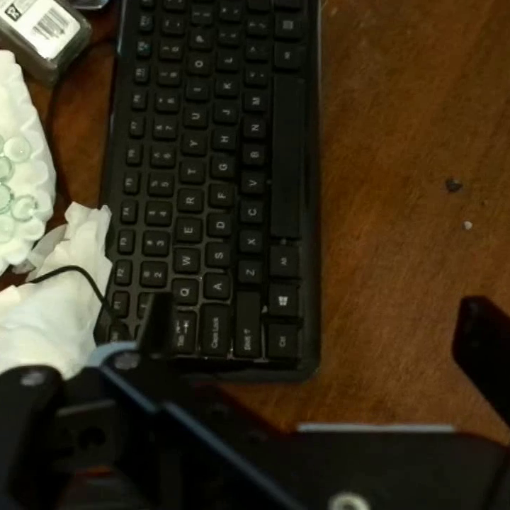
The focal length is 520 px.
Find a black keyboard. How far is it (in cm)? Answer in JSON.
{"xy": [210, 185], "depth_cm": 32.1}
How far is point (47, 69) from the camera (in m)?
0.330
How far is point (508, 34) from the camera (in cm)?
37.0
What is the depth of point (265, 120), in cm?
33.8
